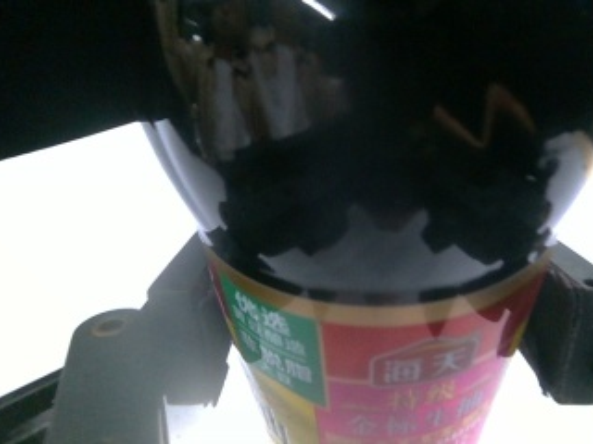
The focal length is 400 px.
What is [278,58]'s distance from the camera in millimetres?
36

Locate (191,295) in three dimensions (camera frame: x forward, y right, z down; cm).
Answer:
(7.1, -1.8, 1.3)

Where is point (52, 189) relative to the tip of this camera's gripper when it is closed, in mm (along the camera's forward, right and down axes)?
(235, -217, -33)

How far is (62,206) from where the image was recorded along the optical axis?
1.061 feet

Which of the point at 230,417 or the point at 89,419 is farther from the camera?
the point at 230,417

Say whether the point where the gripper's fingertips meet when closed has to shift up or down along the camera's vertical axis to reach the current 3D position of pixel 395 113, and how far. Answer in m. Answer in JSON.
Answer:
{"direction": "up", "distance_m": 0.018}

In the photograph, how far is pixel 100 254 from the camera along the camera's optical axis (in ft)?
0.89

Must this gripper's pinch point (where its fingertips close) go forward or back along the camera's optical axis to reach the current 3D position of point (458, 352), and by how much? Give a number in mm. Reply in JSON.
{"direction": "back", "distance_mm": 57}

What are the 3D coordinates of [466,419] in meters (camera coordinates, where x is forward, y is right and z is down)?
(0.065, 0.028, 0.033)

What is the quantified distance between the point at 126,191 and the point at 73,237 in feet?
0.19

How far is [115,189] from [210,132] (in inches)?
12.77

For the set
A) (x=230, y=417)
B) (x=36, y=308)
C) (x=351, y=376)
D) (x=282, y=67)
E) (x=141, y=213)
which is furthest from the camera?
(x=141, y=213)

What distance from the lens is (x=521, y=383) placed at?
0.17 m

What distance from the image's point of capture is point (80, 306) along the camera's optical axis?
9.27 inches

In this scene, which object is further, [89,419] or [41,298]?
[41,298]

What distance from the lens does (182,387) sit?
0.07 metres

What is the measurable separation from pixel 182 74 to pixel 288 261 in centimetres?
2.3

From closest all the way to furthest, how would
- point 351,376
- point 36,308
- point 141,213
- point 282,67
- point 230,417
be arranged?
point 282,67 < point 351,376 < point 230,417 < point 36,308 < point 141,213

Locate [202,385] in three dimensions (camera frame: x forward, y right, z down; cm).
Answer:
(7.4, -1.7, 3.0)

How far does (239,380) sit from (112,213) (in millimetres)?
183

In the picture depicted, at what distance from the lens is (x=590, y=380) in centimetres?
6.8

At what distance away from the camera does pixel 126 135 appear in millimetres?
424

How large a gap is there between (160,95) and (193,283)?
0.127ft

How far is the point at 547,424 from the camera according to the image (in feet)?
0.50

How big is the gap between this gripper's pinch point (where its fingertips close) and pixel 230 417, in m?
0.11

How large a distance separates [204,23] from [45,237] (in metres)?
0.31

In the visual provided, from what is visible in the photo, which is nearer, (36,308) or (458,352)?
(458,352)
